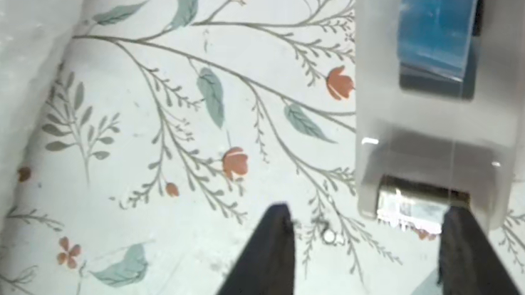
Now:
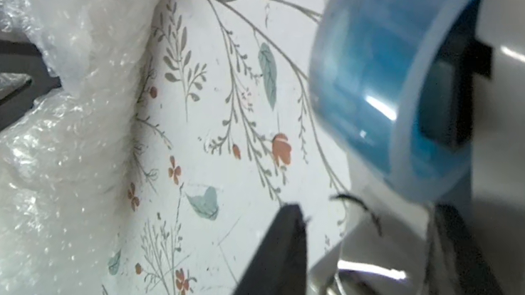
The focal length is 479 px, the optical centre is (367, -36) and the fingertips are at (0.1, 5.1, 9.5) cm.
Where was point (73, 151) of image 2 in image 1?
out of view
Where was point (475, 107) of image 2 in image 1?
[484, 8]
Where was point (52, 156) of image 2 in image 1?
out of view
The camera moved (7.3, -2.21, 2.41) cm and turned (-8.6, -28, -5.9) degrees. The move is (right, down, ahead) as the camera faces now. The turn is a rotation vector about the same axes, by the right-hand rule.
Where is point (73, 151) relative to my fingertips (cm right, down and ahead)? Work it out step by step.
Match in image 1: out of view, so can't triangulate
Estimated depth ≈ 22.5 cm
Right of the camera ≈ -13.9 cm
Down from the camera ≈ 8.2 cm
Offset = (right, down, depth) - fingertips = (-13.9, 8.2, 22.5) - (0.1, 5.1, 9.5) = (-14.0, 3.1, 13.0) cm
Between the fingers? no
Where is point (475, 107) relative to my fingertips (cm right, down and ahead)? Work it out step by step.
Match in image 1: (484, 8)
Lens distortion: small
Corrected for the turn = (484, 8) rotated by (8.6, 28, 5.9) degrees = (789, -33)
Disparity in x = 789 - 475 = 314 px
Pixels from centre = 789 - 367 = 422 px
Depth = (focal length × move right - pixels from centre × move ahead) / disparity = (479 × 7.3 - 422 × 2.41) / 314 = (3496.7 - 1017.02) / 314 = 2479.68 / 314 = 7.9 cm
Right of the camera ≈ 1.8 cm
Down from the camera ≈ 2.2 cm
Offset = (right, down, depth) - fingertips = (1.8, 2.2, 7.9) - (0.1, 5.1, 9.5) = (1.7, -2.9, -1.6) cm
Between the fingers? no
